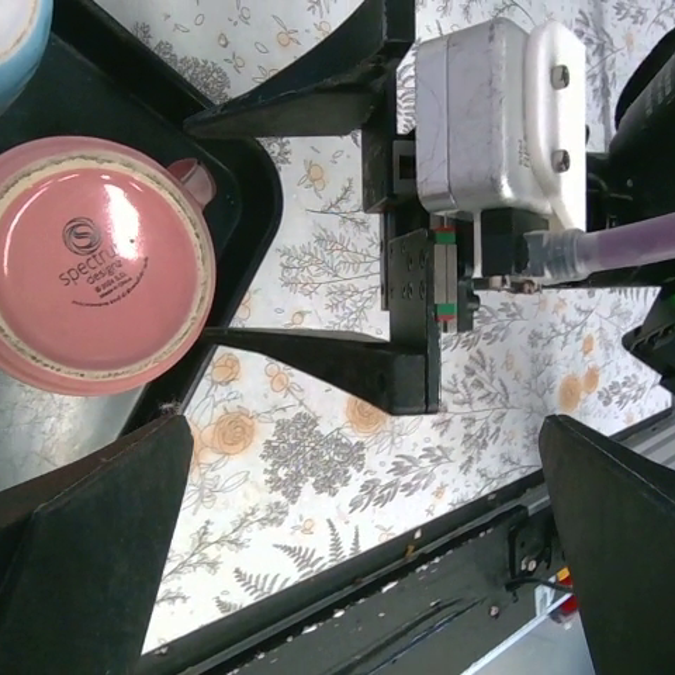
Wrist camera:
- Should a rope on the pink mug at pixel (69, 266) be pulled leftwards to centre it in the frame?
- no
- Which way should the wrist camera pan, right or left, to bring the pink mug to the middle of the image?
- left
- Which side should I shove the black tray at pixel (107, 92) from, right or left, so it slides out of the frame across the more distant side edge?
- left
